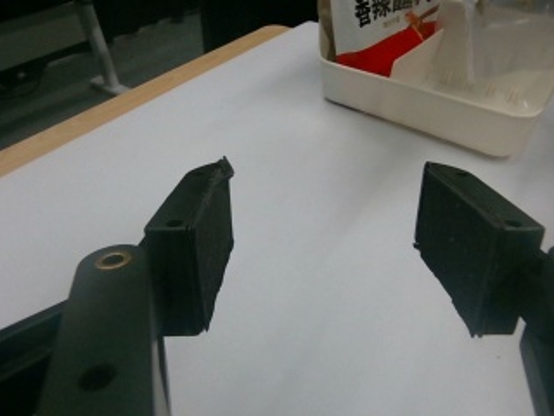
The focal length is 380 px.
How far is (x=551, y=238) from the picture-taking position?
0.276 metres

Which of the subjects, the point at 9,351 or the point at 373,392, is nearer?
the point at 9,351

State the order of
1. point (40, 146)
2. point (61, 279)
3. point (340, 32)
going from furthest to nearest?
point (40, 146) > point (340, 32) > point (61, 279)

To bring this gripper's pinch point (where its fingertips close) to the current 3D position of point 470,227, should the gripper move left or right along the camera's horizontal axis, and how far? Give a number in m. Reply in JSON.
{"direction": "right", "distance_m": 0.032}

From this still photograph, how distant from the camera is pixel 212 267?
0.088 metres

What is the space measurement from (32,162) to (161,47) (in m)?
2.139

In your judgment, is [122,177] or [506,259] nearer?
[506,259]

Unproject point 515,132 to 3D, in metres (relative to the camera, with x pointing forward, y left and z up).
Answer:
(0.317, -0.210, 0.066)

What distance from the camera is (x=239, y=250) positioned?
0.277 metres

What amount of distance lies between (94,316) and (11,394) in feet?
0.069

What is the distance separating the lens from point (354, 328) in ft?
0.754

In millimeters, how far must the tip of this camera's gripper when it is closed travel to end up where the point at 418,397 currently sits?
156

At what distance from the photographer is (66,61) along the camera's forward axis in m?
2.124

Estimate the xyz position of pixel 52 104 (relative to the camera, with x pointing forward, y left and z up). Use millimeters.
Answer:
(1789, 1028, 474)

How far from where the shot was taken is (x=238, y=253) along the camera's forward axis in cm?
27.5

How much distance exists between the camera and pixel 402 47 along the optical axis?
40.4 centimetres

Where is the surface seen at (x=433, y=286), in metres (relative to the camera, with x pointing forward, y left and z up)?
(0.248, -0.107, -0.054)

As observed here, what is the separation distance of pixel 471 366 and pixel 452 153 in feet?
0.693

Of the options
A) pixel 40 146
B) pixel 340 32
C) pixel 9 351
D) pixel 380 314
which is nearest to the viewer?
pixel 9 351

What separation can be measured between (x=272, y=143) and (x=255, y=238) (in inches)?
4.91

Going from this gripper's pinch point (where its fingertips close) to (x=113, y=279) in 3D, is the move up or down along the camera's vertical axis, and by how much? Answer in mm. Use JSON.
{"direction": "down", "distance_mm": 18}

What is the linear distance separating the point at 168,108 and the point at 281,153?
15.3 cm

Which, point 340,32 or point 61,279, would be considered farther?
point 340,32

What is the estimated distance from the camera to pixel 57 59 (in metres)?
2.115

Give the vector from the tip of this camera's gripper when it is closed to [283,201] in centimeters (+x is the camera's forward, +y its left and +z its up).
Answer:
(20.6, 0.6, 0.1)

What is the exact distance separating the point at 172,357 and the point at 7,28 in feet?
5.711

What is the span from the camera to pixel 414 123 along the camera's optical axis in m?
0.367
